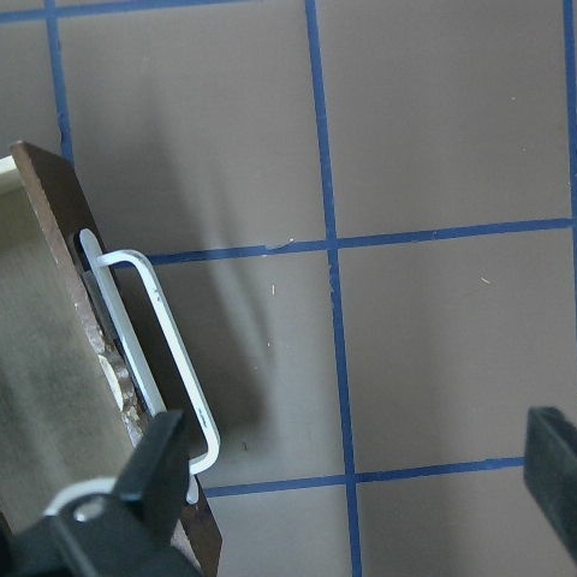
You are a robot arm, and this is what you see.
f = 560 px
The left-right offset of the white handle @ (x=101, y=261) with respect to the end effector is 6.3 inches left.
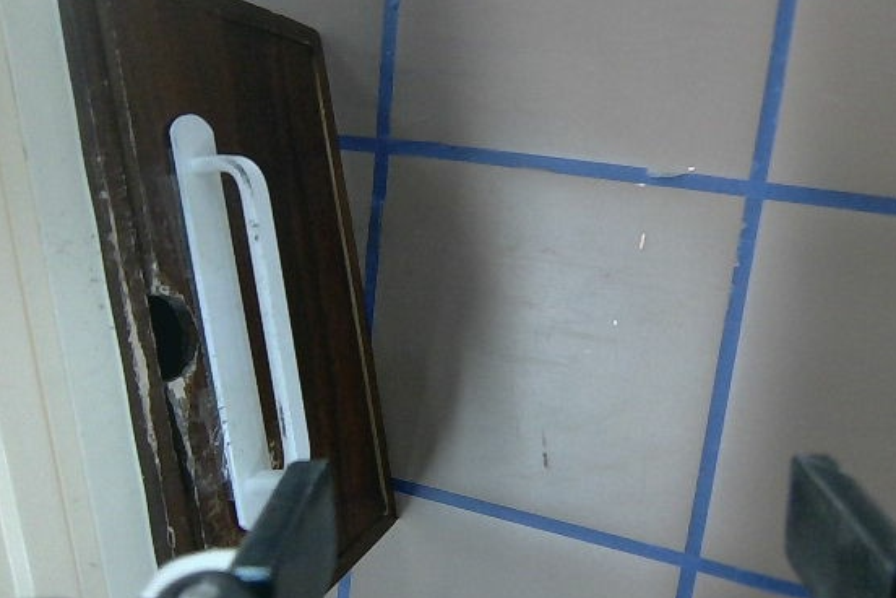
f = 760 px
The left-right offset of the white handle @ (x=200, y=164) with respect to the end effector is 6.2 inches left.
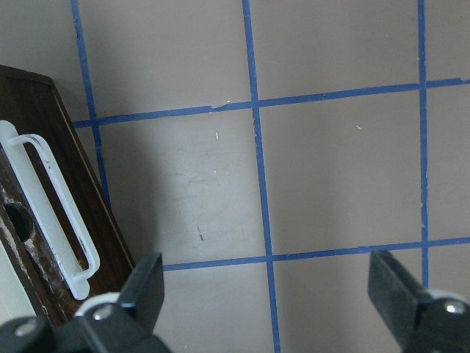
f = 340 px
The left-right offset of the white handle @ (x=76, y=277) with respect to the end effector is 7.6 inches left.
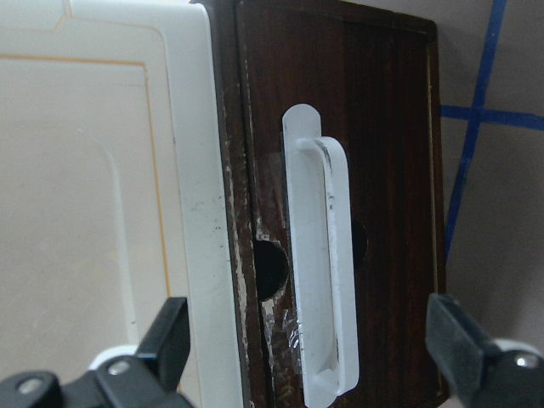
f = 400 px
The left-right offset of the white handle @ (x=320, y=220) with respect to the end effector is 0.5 inches right.
